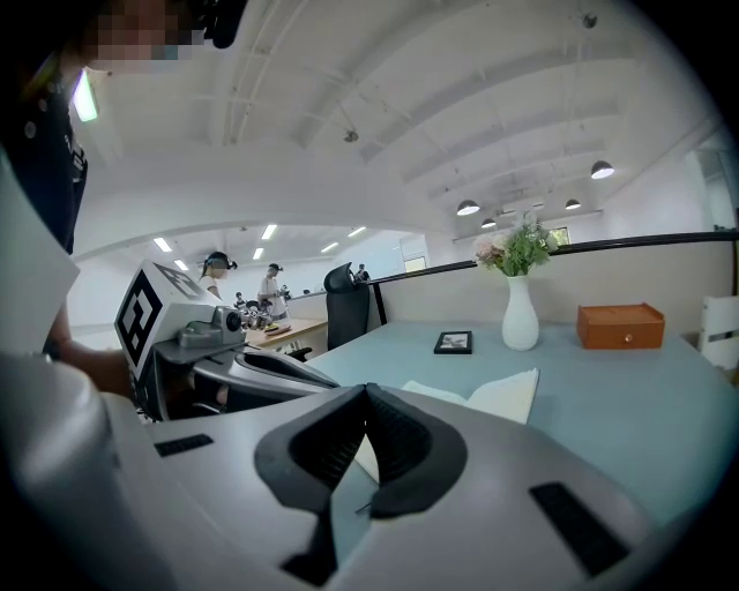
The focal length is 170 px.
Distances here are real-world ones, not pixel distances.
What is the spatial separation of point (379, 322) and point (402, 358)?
543mm

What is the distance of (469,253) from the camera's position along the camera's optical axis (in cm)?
514.1

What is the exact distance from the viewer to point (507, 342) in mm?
401

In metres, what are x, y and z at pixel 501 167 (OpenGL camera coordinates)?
(3.268, 3.228, -3.064)

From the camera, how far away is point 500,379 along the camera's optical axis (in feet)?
0.998

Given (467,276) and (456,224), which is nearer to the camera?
(467,276)

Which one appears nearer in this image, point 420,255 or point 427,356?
point 427,356

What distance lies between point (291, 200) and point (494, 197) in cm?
547.5

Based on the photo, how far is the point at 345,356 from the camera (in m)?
0.632

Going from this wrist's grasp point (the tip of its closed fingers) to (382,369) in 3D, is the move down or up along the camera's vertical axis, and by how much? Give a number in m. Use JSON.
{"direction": "down", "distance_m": 0.152}

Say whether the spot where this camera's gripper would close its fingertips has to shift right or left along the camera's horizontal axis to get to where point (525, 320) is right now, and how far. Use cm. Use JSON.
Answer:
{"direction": "right", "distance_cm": 40.7}

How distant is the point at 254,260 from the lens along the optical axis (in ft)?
15.054

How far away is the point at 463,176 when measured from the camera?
3494 millimetres

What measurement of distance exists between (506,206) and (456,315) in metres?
6.086

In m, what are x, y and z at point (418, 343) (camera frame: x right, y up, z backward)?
(0.178, -0.160, -0.603)

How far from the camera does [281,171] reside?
2.127 metres

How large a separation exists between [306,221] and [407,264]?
370.3 cm

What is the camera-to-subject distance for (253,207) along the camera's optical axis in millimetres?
1960

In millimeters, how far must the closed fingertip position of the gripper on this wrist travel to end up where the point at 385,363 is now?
441

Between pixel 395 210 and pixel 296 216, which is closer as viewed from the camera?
pixel 296 216

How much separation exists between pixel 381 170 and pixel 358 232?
213.8 cm

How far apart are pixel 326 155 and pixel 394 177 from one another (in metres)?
1.728

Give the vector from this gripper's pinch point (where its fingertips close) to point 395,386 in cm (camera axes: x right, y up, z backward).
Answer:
(7.1, -15.6, -28.5)

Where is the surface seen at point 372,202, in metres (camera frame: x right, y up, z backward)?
(0.072, 1.948, -3.260)

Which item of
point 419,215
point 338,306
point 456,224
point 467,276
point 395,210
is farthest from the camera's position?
point 456,224

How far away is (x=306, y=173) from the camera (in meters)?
2.381

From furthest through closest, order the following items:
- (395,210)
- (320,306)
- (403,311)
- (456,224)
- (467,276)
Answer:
1. (456,224)
2. (395,210)
3. (320,306)
4. (403,311)
5. (467,276)
